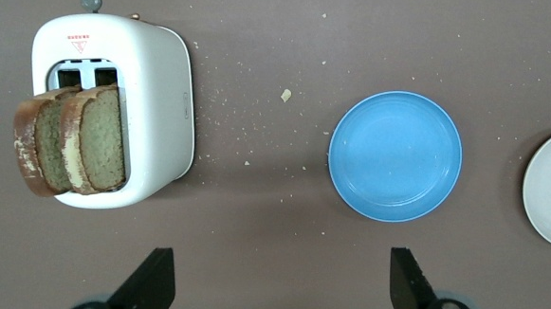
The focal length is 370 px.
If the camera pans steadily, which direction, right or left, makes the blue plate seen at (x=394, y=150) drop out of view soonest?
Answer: left
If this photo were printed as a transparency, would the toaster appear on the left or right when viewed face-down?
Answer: right
